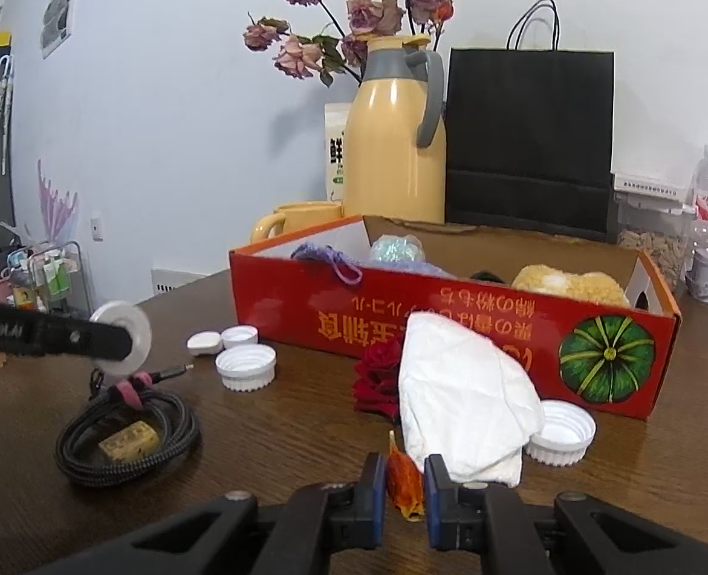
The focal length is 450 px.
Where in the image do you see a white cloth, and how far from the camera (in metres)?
[464, 400], 0.206 metres

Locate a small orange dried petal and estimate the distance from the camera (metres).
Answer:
[406,482], 0.129 metres

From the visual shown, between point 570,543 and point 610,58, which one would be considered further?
point 610,58

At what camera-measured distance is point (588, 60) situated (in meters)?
0.504

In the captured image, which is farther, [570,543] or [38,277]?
[38,277]

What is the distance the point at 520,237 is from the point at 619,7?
1.621 ft

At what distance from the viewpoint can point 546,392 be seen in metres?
0.258

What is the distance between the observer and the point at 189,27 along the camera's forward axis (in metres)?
1.027

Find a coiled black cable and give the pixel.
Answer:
(101, 454)

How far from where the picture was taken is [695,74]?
0.502m

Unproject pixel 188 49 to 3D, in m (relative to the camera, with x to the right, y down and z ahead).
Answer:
(-0.458, -0.660, 1.046)

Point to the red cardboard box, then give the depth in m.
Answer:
[464, 318], 0.272 m

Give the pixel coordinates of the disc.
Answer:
(139, 324)

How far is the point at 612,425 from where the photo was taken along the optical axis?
0.747ft

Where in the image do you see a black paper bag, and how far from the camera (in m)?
(530, 134), 0.588 m

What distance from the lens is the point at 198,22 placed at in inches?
39.68

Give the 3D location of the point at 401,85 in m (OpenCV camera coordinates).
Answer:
(0.055, -0.264, 0.541)

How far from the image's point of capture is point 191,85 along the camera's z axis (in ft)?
3.507

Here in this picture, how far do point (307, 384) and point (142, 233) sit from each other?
4.102 feet

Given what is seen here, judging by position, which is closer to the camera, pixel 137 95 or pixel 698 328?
pixel 698 328

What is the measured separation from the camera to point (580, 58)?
1.681ft

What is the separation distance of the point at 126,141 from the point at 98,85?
0.318 meters

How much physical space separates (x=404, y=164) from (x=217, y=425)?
410 mm
